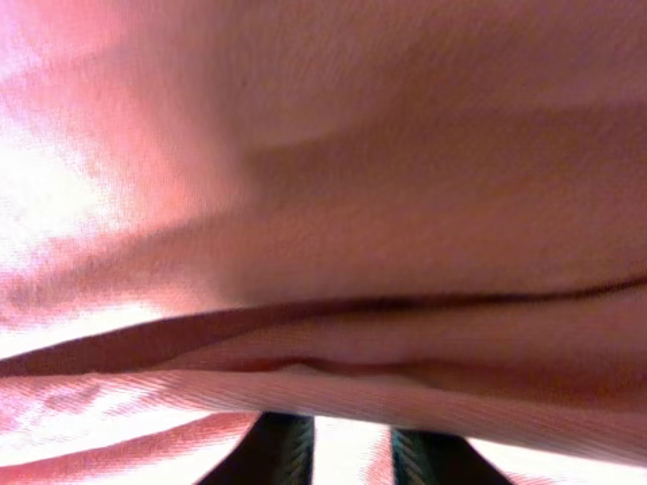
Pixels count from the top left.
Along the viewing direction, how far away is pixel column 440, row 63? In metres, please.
Approximately 0.073 metres.
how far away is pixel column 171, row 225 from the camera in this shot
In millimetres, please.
Roughly 98 millimetres.
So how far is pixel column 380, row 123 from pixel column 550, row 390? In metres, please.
Around 0.066 metres, point to point.
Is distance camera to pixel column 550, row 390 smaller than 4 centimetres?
No.
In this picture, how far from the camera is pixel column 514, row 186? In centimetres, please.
Close to 8.1 centimetres.
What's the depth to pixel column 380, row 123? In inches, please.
Depth: 3.1 inches.
